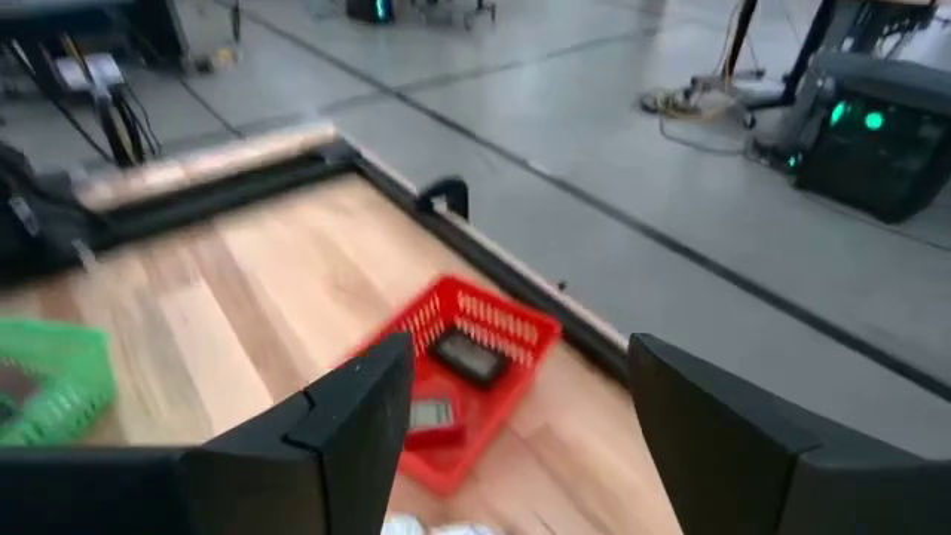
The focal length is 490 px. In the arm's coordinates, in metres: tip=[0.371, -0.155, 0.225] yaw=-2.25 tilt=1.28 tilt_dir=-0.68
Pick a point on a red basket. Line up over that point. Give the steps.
Red basket: at (520, 335)
Going straight down, the gripper lands: below the picture
Offset right in the picture ≈ 0.027 m
Offset up in the picture ≈ 0.203 m
Picture right, in the arm's axes = (cos(yaw), sin(yaw)) = (cos(-2.25), sin(-2.25)) = (-0.628, -0.778)
Picture up, in the arm's axes = (-sin(yaw), cos(yaw)) = (0.778, -0.628)
Move = offset right × picture right + offset up × picture up = 0.027 × (-0.628, -0.778) + 0.203 × (0.778, -0.628) = (0.141, -0.148) m
New position = tip + move = (0.371, -0.155) + (0.141, -0.148) = (0.512, -0.303) m
Distance to move = √(0.141² + (-0.148)²) = 0.204 m
Lined up before the move (within 0.02 m)? 0.204 ≥ 0.02, so no
